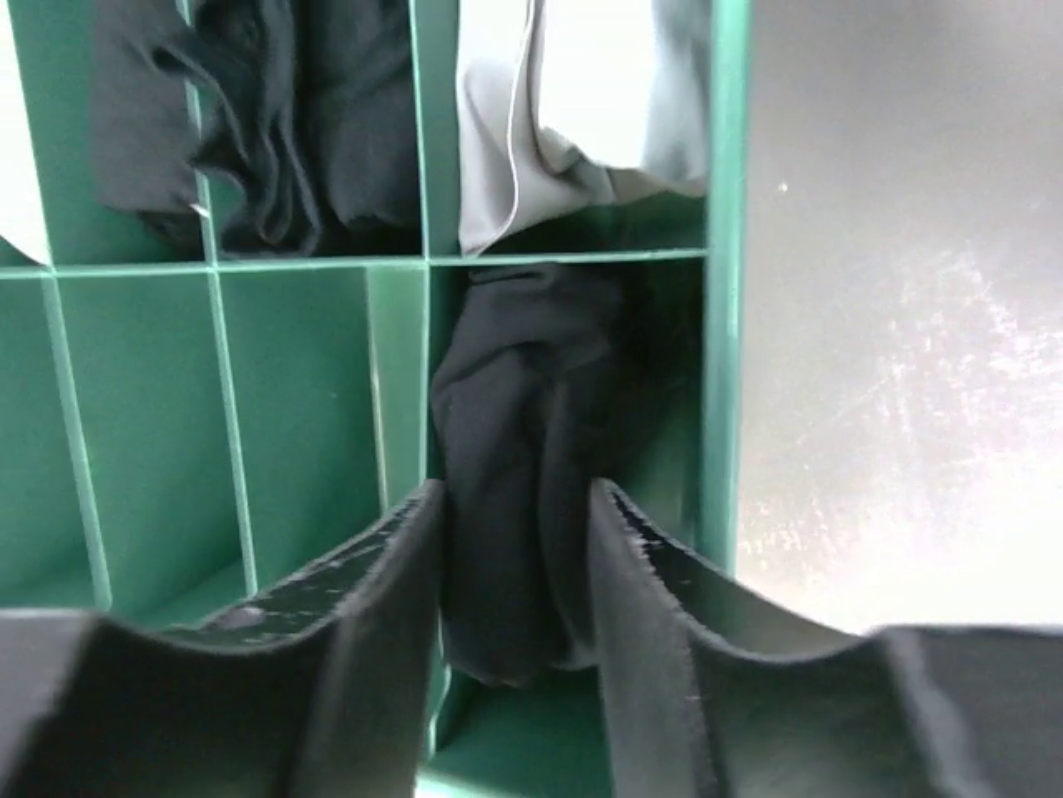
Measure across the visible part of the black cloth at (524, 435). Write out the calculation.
Actual size ~ 8.6 cm
Opposite edges: (487, 682), (550, 265)
Size in the image = sqrt((550 - 487)**2 + (682 - 265)**2) = 422 px
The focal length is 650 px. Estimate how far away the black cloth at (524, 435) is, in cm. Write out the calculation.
Depth = focal length * actual size / size in the image = 650 * 8.6 / 422 = 13.2 cm
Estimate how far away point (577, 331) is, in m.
0.129
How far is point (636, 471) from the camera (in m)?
0.149
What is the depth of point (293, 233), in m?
0.151
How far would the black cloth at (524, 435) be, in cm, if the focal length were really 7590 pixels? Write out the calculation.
Depth = focal length * actual size / size in the image = 7590 * 8.6 / 422 = 154.7 cm
